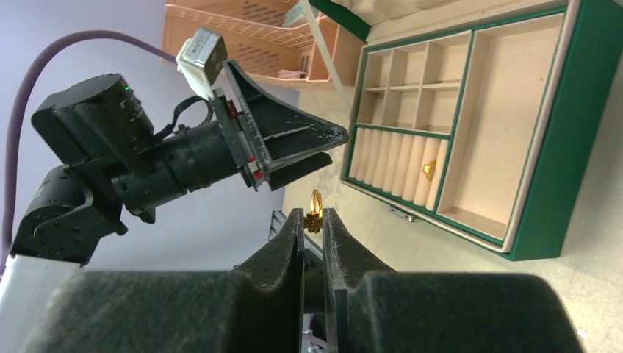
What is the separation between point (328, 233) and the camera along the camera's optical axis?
0.359 ft

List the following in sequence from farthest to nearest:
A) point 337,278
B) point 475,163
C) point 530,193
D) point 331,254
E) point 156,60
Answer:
point 156,60
point 475,163
point 530,193
point 331,254
point 337,278

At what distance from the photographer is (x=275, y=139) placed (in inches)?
10.76

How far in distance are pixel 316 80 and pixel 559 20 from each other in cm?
27.3

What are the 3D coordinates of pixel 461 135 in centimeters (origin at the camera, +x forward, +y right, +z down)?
(25.6, 11.5, -3.7)

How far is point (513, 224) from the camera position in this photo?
206mm

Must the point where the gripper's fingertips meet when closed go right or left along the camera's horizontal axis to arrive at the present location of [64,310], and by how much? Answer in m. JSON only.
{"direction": "left", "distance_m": 0.024}

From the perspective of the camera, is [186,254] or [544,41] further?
[186,254]

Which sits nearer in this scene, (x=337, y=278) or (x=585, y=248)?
(x=337, y=278)

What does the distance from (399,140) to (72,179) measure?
0.964 feet

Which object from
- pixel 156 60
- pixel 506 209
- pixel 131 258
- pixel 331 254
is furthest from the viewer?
pixel 131 258

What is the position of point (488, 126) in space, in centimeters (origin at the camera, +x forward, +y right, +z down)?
(24.8, 13.3, -4.4)

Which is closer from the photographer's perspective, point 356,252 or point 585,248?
point 356,252

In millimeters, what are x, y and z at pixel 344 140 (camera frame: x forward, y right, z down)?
(286, 25, -37)

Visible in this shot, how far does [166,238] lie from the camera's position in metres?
0.678

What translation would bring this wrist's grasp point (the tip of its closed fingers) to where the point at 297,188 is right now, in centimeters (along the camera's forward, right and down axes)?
(52.2, -3.9, -0.1)

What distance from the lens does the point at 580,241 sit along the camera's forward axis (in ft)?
0.732

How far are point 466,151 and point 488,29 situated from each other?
9.3cm

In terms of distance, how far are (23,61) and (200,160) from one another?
1.566 feet

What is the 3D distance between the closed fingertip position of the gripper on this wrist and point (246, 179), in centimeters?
15.9

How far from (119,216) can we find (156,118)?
0.387 meters

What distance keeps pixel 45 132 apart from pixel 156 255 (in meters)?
0.499

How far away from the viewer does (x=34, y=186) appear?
0.559 meters

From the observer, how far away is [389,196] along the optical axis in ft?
1.064

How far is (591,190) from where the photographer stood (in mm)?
219

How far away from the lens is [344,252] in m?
0.091

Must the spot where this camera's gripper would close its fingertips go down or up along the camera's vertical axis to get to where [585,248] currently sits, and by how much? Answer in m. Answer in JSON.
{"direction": "down", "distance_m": 0.031}
